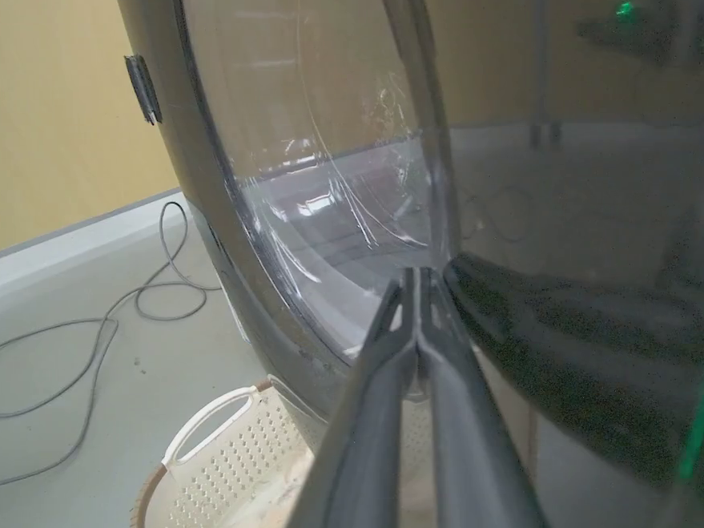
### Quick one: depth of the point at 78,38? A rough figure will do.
0.85 m

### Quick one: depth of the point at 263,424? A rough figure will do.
0.52 m

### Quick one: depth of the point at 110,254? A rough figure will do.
1.05 m

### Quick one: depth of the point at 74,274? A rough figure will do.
1.00 m

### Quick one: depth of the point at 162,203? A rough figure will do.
1.13 m

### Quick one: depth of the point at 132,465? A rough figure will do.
0.61 m

